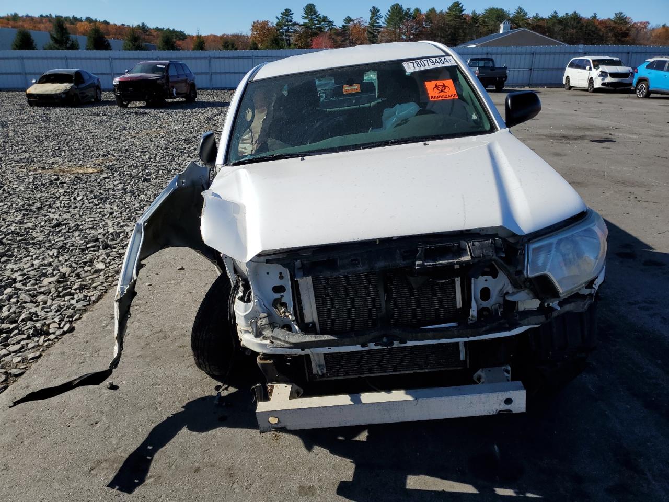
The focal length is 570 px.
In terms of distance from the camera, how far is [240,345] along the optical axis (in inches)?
134

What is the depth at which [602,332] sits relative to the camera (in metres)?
4.04

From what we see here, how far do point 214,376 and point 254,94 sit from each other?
82.3 inches

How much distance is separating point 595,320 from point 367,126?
6.28 feet

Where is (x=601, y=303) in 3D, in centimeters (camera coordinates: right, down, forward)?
(210, 41, 448)

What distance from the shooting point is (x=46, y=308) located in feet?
16.2

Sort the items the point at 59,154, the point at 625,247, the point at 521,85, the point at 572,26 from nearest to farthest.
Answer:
1. the point at 625,247
2. the point at 59,154
3. the point at 521,85
4. the point at 572,26

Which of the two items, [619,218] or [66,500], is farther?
[619,218]

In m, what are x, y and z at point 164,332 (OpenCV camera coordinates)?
(-1.32, 0.63, 4.43)

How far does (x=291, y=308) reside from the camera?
8.86 ft

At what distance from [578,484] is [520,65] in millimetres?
35630

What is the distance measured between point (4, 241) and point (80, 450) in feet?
14.5

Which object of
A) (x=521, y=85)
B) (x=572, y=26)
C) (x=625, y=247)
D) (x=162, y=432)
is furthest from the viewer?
(x=572, y=26)

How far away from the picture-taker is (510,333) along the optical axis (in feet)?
8.57

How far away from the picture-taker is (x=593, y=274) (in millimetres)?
2674

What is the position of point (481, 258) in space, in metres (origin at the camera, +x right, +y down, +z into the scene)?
(0.65, 0.03, 2.50)

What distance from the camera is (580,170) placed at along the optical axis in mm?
9258

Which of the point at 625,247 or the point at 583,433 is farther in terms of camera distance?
the point at 625,247

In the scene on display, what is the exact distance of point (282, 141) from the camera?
385 cm

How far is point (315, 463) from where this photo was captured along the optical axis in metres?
2.96

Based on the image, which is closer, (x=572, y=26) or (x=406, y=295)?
(x=406, y=295)

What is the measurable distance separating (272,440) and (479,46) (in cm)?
3722

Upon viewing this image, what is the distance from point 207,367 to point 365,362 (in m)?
1.18
